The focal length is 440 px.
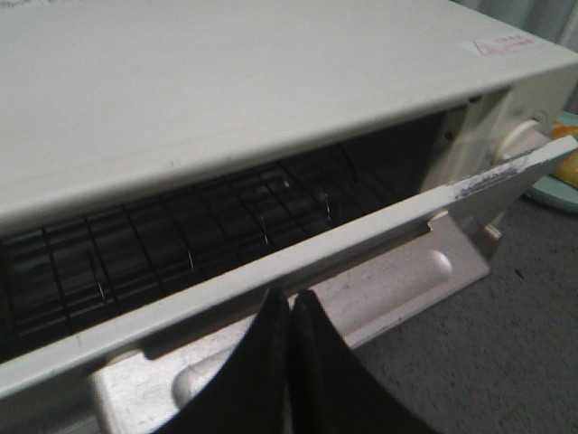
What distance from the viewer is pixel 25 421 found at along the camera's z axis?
0.461 ft

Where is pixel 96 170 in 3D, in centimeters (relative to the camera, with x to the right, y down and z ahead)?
(-5.3, -0.8, 12.3)

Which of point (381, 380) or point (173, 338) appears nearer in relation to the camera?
point (173, 338)

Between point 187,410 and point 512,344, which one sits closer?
point 187,410

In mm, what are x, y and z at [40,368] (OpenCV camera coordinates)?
(-66, 45, 119)

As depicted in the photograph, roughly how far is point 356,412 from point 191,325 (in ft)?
0.272

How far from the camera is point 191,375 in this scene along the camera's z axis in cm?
12.8

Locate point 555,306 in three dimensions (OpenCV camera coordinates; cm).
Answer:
(20.1, 8.1, 34.0)

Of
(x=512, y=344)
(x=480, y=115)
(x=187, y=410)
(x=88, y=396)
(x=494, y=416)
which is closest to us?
(x=187, y=410)

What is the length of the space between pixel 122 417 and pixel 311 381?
71 millimetres

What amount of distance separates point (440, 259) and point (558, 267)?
257 mm

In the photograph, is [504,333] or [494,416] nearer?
[494,416]

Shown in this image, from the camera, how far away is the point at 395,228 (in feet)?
0.565

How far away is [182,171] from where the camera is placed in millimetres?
129

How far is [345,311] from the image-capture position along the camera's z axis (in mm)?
153

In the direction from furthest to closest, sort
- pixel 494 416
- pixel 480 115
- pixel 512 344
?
pixel 512 344
pixel 494 416
pixel 480 115

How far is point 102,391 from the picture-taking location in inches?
4.86

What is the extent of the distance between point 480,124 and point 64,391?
214mm

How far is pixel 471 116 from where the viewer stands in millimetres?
229

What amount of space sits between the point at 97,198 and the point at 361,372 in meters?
0.083

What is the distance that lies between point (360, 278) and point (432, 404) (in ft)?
0.549

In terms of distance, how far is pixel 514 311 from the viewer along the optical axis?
1.101 ft

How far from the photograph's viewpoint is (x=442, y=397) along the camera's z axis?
0.935 ft
